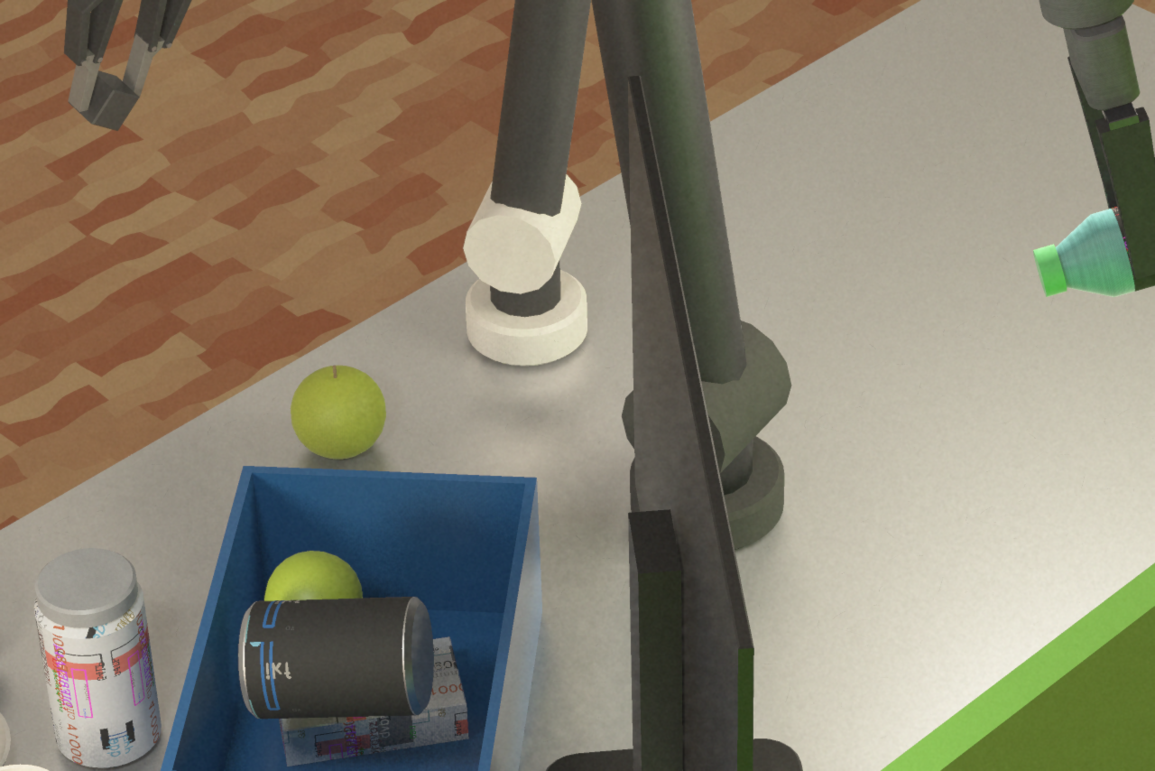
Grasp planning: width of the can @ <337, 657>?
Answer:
Best guess: 7 centimetres.
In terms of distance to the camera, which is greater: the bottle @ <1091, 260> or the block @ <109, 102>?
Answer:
The block is deeper.
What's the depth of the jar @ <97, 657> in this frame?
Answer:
About 213 centimetres.
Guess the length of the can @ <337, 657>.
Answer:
around 12 centimetres
